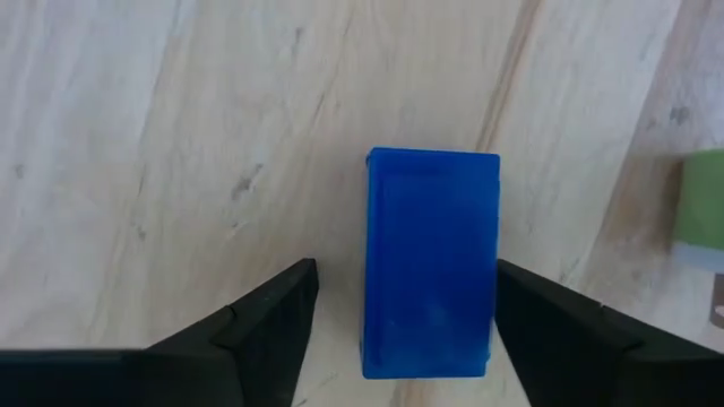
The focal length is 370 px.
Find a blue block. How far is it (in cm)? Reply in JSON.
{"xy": [431, 262], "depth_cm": 9.1}
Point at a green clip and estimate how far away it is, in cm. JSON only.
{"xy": [705, 209], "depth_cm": 10.4}
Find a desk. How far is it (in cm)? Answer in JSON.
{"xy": [148, 147], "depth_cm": 10.2}
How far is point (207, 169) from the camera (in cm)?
10.4
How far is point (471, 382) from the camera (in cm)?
11.6
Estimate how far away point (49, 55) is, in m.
0.098
